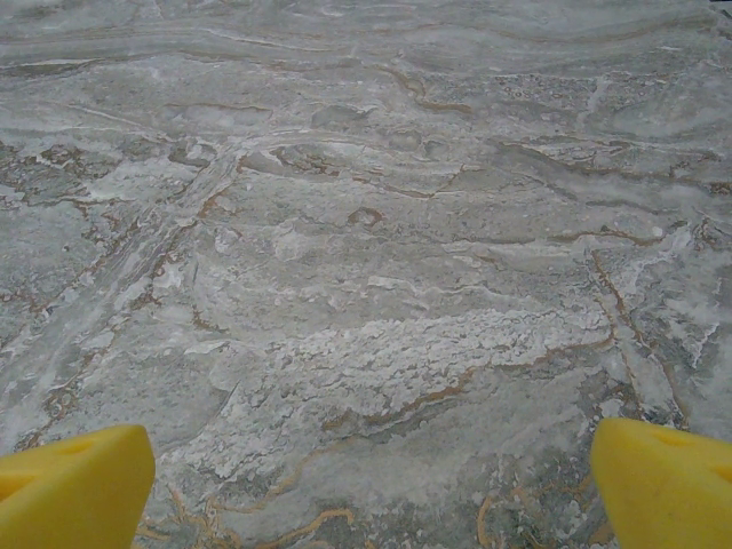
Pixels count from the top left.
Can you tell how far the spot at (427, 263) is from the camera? That's 18.4 centimetres.
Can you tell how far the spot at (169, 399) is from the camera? That's 15.6 centimetres.
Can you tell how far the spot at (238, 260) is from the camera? That's 19.1 centimetres.
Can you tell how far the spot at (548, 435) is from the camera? That's 14.2 centimetres.
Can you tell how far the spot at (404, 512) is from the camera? That's 13.1 centimetres.
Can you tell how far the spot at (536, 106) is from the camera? That's 24.3 centimetres.
